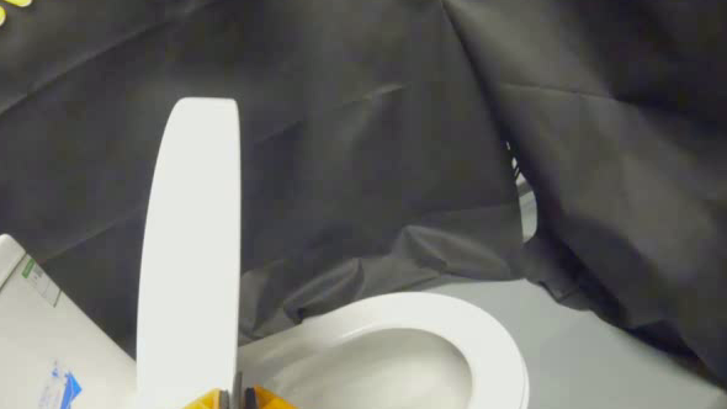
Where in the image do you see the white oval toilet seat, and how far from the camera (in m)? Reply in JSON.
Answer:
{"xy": [476, 389], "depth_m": 0.370}

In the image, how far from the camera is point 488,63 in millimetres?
862

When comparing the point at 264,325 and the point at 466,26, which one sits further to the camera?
the point at 264,325

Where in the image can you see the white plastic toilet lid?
(191, 249)

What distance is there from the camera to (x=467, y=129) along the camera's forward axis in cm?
104.8

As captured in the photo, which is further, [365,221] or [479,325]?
[365,221]

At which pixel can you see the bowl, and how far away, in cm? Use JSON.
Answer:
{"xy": [385, 389], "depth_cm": 46.0}

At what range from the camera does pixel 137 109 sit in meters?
0.761

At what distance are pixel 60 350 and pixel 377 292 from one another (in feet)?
3.082

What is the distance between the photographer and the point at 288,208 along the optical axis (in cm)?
105.8

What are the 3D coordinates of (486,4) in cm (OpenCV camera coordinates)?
(30.9, -48.8, 72.7)

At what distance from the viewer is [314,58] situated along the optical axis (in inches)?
36.45

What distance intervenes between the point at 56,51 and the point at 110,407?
2.658 ft

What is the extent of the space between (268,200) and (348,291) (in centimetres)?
41.0

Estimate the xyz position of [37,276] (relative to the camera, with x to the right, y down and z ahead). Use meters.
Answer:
(-0.401, 0.101, 0.366)

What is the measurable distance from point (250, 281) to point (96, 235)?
469 millimetres

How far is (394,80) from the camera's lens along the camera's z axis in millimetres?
987

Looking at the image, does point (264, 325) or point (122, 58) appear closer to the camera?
point (122, 58)

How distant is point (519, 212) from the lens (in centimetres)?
116.2

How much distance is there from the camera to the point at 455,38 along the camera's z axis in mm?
938
